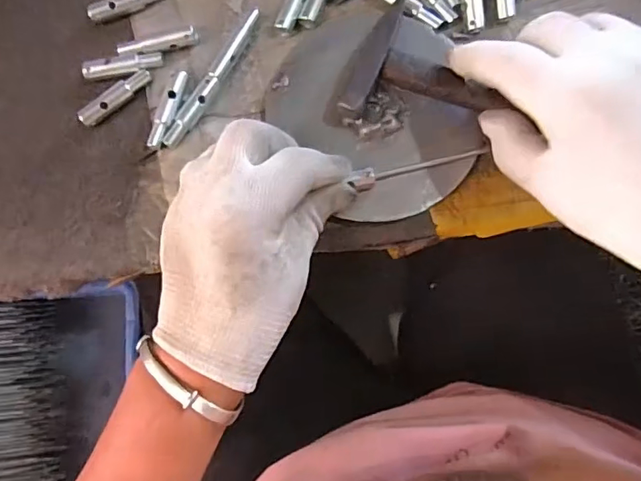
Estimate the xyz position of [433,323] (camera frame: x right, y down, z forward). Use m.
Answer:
(0.104, 0.076, 0.484)

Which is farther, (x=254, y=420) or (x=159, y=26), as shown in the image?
(x=254, y=420)

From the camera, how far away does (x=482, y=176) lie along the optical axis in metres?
0.298

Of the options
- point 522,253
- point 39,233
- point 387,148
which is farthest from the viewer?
point 39,233

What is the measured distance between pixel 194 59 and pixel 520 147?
0.202 metres

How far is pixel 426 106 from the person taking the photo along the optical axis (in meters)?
0.300

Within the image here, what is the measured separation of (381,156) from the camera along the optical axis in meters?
0.301

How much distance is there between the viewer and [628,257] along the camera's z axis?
238 millimetres

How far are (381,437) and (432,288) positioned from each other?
16.3 cm

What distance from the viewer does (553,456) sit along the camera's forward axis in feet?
0.928

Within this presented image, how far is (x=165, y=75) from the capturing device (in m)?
0.319

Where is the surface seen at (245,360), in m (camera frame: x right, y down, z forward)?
(-0.038, 0.059, 0.257)

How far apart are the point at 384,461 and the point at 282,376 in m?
0.138

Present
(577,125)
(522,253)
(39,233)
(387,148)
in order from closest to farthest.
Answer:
(577,125)
(387,148)
(522,253)
(39,233)

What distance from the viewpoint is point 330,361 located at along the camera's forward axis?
473mm

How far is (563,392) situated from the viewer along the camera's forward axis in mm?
427

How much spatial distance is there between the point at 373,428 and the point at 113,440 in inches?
7.15

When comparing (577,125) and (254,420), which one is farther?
(254,420)

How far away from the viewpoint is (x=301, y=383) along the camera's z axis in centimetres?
45.6

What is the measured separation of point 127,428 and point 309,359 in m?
0.221

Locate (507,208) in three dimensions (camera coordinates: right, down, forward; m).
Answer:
(0.108, -0.019, 0.302)

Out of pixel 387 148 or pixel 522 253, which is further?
pixel 522 253

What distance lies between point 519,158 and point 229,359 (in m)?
0.174
